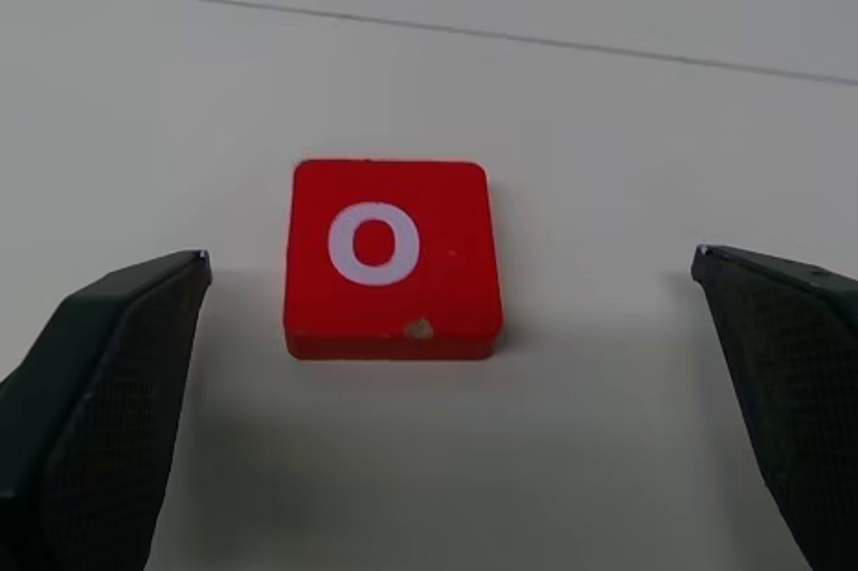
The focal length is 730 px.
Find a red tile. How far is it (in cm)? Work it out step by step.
Pixel: (394, 257)
Opposite edges: (287, 259), (495, 259)
Size in pixels = 495 - 287 = 208 px
Actual size ≈ 3.1 cm
Depth = focal length × actual size / size in pixels = 730 × 3.1 / 208 = 10.9 cm
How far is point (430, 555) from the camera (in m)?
0.099
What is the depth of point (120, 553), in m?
0.069
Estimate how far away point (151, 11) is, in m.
0.158
